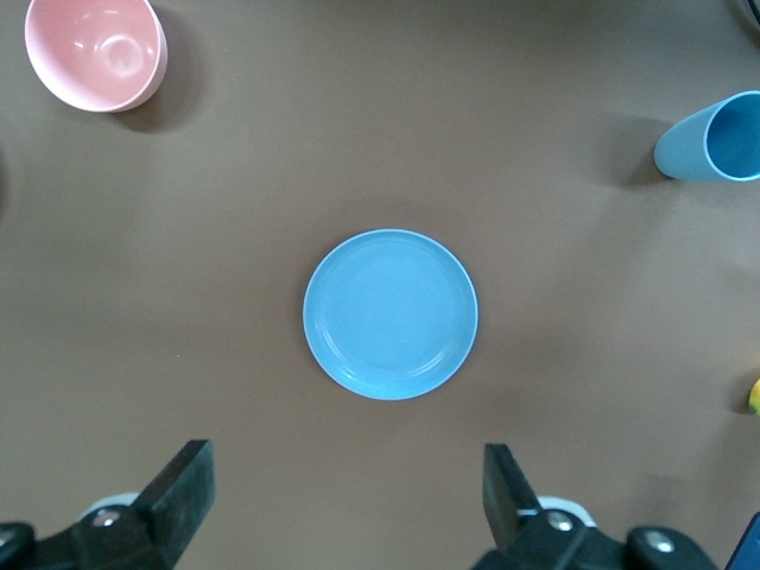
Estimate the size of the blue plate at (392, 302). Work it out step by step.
Actual size ≈ 19.8 cm
Edge pixels: (304, 314), (476, 314)
Apparent size = 476 - 304 = 172 px
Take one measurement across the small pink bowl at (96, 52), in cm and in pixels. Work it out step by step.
Actual size ≈ 13.6 cm
Edge pixels: (29, 56), (166, 56)
Apparent size = 166 - 29 = 137 px
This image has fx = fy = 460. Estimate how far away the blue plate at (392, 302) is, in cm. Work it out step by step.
Distance from the camera = focal length × actual size / apparent size = 460 × 19.8 / 172 = 53.0 cm
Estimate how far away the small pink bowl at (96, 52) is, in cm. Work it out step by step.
Distance from the camera = focal length × actual size / apparent size = 460 × 13.6 / 137 = 45.7 cm
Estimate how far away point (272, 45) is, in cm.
50.2
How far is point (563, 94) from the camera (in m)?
0.503
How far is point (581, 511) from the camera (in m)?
0.579
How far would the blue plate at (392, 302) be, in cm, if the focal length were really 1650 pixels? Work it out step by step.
Distance from the camera = focal length × actual size / apparent size = 1650 × 19.8 / 172 = 189.9 cm
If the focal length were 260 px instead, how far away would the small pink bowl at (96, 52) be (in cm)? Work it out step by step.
Distance from the camera = focal length × actual size / apparent size = 260 × 13.6 / 137 = 25.8 cm
